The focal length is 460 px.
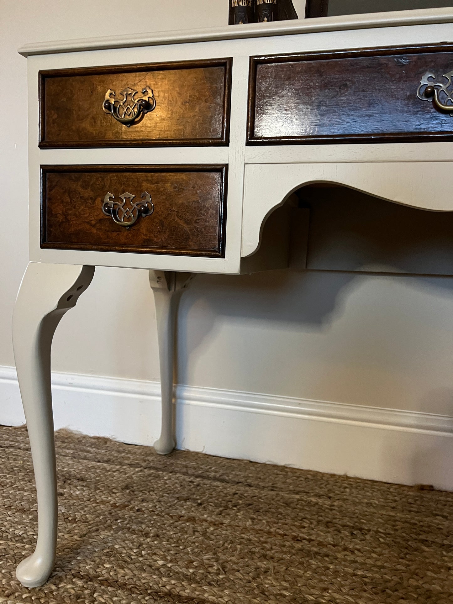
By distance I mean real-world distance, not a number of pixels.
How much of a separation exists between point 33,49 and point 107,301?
2.25ft

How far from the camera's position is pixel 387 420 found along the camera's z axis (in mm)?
1078

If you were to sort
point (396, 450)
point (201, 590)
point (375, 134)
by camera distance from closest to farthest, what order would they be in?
point (375, 134), point (201, 590), point (396, 450)

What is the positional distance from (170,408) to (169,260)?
600mm

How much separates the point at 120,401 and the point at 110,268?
0.37 meters

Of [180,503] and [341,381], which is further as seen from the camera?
[341,381]

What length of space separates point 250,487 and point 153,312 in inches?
19.8

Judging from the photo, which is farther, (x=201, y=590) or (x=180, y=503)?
(x=180, y=503)

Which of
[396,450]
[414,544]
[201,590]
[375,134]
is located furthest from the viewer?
[396,450]

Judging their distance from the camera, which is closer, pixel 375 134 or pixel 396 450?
pixel 375 134

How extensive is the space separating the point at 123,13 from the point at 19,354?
0.93 m

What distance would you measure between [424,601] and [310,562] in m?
0.18

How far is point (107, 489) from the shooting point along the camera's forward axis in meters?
0.98

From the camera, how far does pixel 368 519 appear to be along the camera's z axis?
0.91 m

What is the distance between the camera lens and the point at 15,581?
2.33 feet

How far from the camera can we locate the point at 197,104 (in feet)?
2.08

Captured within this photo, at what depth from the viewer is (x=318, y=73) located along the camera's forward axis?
592 mm

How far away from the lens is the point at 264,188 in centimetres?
62

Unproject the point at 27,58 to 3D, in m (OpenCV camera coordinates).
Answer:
(-0.31, -0.37, 0.70)

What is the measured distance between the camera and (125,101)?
25.9 inches

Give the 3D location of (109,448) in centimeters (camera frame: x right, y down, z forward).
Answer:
(-31, 38, 120)

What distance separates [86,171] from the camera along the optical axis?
2.26 feet

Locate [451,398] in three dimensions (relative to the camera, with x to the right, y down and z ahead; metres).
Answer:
(0.52, 0.22, 1.05)
